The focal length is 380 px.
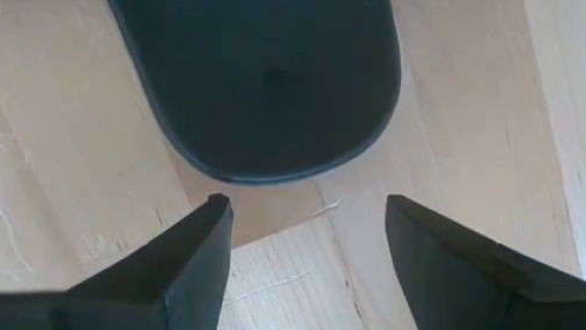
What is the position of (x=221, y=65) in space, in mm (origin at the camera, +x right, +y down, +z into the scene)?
(-24, -33, 125)

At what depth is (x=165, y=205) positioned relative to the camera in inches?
5.52

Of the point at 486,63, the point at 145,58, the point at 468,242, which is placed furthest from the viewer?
the point at 486,63

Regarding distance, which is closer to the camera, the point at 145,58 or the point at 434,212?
the point at 434,212

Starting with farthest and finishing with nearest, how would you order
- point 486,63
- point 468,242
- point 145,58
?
point 486,63 > point 145,58 > point 468,242

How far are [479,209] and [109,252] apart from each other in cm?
14.5

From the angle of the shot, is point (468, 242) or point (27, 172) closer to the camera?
point (468, 242)

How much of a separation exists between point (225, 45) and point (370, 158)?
0.219ft

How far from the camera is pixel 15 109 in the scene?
0.416 ft

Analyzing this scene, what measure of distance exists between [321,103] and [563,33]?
0.10 meters

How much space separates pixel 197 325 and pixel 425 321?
51mm

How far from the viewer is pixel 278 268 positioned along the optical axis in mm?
151

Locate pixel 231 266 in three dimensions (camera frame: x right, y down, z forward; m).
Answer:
(-0.024, 0.039, 0.148)

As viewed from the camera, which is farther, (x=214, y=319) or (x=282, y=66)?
(x=282, y=66)

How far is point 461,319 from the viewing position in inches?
2.94

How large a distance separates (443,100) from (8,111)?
6.11 inches

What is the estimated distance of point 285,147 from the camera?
0.13 metres

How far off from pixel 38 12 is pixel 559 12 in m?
0.18

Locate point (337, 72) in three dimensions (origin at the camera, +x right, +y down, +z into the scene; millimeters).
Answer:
(15, -32, 131)

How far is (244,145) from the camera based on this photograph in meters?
0.13

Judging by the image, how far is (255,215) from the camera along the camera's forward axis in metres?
0.14

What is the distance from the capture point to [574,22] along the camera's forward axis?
0.14m

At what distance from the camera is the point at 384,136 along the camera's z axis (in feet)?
0.47
